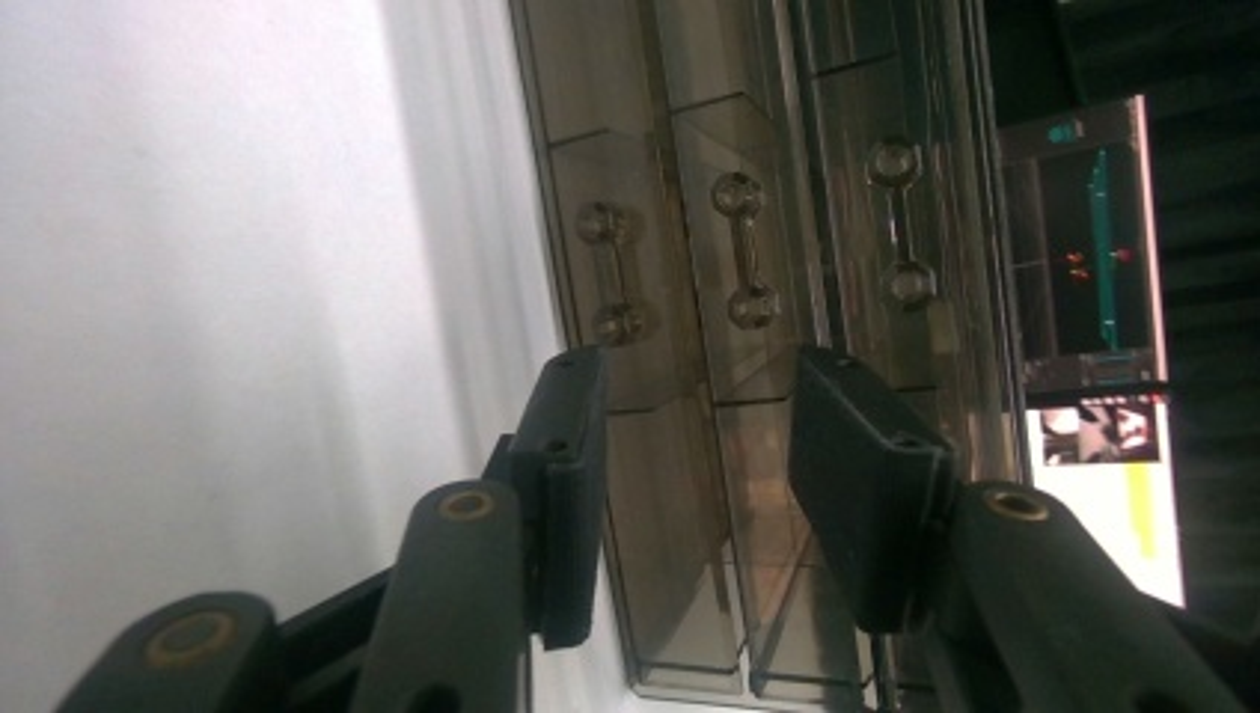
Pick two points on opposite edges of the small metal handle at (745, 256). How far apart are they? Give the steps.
Physical span ≈ 3.7 cm
Opposite edges: (733, 172), (757, 328)
Span in the image = √((757 − 733)² + (328 − 172)²) = 158 px
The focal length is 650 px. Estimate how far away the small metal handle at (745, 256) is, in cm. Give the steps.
Depth = focal length × physical span ÷ span in the image = 650 × 3.7 ÷ 158 = 15.2 cm
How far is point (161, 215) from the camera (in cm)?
8.4
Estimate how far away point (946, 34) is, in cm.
13.0
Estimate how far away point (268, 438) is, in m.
0.094
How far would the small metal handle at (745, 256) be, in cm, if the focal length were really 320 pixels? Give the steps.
Depth = focal length × physical span ÷ span in the image = 320 × 3.7 ÷ 158 = 7.5 cm
